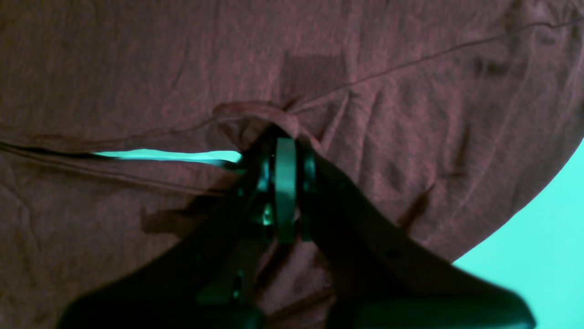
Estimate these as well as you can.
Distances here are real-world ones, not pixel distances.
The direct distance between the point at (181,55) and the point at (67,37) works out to 0.061 m.
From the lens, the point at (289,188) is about 0.096 m away.
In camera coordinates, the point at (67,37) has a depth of 0.131 m.
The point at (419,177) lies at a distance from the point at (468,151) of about 0.034 m.
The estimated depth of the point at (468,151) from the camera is 0.143 m.
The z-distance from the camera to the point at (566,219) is 0.150 m.
